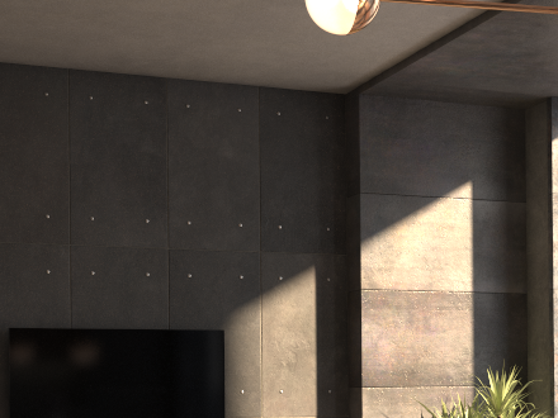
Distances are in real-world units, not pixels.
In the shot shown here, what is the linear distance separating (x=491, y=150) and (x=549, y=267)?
34.2 inches

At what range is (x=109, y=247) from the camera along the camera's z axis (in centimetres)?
656

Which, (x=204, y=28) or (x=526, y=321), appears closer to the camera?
(x=204, y=28)

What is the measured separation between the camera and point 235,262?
682 cm

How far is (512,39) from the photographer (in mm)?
6061

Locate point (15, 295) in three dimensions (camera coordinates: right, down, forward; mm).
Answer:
(-1487, 487, 6313)

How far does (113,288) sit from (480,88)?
99.1 inches

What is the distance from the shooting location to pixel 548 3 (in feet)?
18.1

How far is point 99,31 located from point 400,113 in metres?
2.08

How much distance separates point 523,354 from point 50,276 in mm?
3068

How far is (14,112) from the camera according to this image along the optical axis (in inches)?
255

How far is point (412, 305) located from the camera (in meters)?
7.01

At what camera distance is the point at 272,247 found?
22.7ft

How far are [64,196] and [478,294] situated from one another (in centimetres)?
268

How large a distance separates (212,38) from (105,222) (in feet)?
4.09

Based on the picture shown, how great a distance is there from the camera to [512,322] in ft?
23.8

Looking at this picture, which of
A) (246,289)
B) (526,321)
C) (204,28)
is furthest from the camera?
(526,321)

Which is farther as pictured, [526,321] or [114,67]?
[526,321]

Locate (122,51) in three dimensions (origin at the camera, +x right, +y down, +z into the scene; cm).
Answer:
(-86, -85, 633)

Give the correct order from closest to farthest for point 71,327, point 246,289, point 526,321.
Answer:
point 71,327
point 246,289
point 526,321

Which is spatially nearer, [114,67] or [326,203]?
[114,67]

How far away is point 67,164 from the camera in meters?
6.54

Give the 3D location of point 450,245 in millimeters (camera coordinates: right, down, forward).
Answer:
(1089, 231, 7168)
